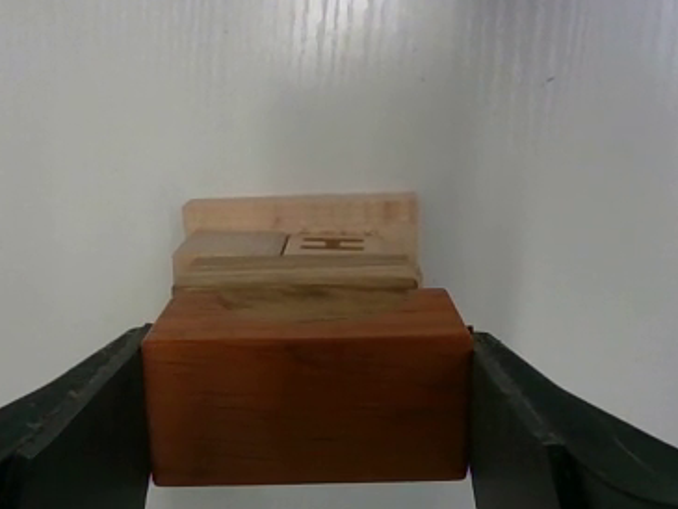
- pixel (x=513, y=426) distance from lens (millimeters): 104
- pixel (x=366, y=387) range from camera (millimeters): 131
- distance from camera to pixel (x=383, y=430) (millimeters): 133
